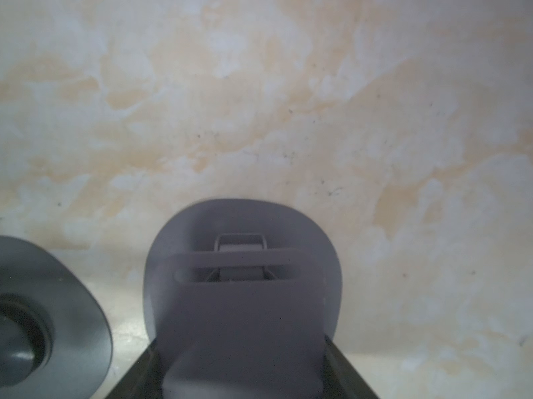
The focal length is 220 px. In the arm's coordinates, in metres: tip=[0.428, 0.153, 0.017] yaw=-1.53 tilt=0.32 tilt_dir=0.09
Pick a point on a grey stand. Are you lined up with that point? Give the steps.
Grey stand: at (240, 218)
Going straight down, the gripper lands at: (245, 335)
Error right in the picture ≈ -0.002 m
Error up in the picture ≈ 0.048 m
Picture right, in the arm's axes = (cos(yaw), sin(yaw)) = (cos(-1.53), sin(-1.53)) = (0.041, -0.999)
Picture up, in the arm's axes = (-sin(yaw), cos(yaw)) = (0.999, 0.041)
Move = error right × picture right + error up × picture up = -0.002 × (0.041, -0.999) + 0.048 × (0.999, 0.041) = (0.048, 0.004) m
New position = tip + move = (0.428, 0.153) + (0.048, 0.004) = (0.476, 0.157) m
Distance to move = √(0.048² + 0.004²) = 0.048 m
Lined up (within 0.02 m)? 0.048 ≥ 0.02, so no
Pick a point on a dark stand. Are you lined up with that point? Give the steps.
Dark stand: at (15, 311)
Going straight down, the gripper lands at: (245, 335)
Error right in the picture ≈ -0.099 m
Error up in the picture ≈ 0.011 m
Picture right, in the arm's axes = (cos(yaw), sin(yaw)) = (cos(-1.53), sin(-1.53)) = (0.041, -0.999)
Picture up, in the arm's axes = (-sin(yaw), cos(yaw)) = (0.999, 0.041)
Move = error right × picture right + error up × picture up = -0.099 × (0.041, -0.999) + 0.011 × (0.999, 0.041) = (0.007, 0.099) m
New position = tip + move = (0.428, 0.153) + (0.007, 0.099) = (0.435, 0.252) m
Distance to move = √(0.007² + 0.099²) = 0.099 m
Lined up (within 0.02 m)? 0.099 ≥ 0.02, so no
